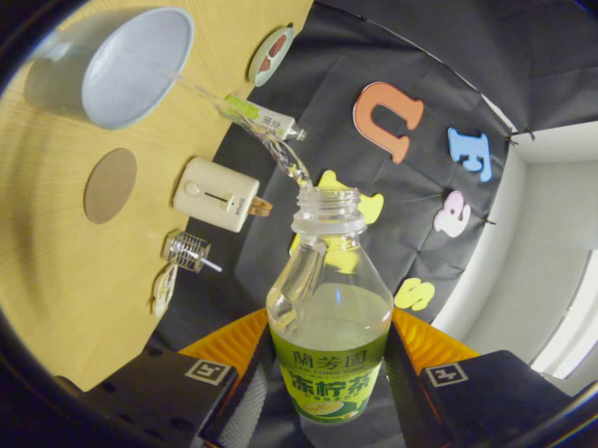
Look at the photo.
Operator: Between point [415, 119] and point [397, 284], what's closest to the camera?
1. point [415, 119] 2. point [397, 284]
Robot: 1
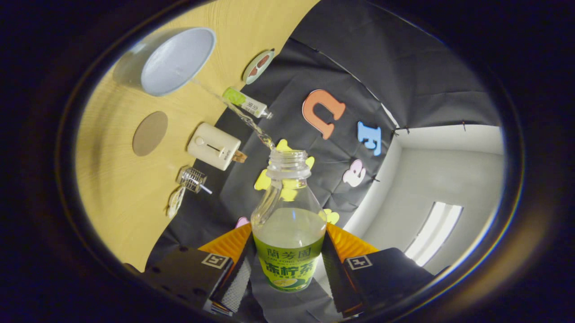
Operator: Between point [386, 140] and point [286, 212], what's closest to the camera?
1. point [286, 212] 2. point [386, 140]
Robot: 1
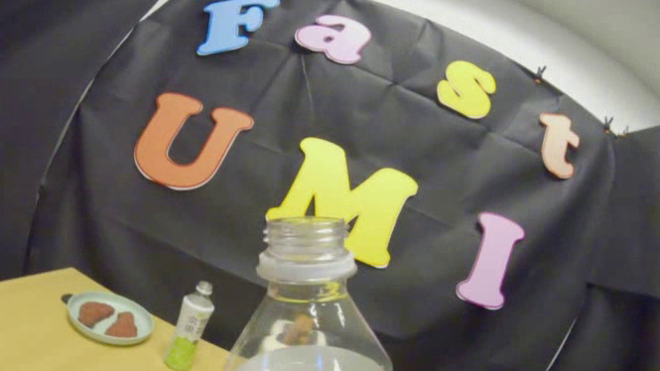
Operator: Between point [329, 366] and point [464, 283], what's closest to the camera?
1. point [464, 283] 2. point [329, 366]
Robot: 2
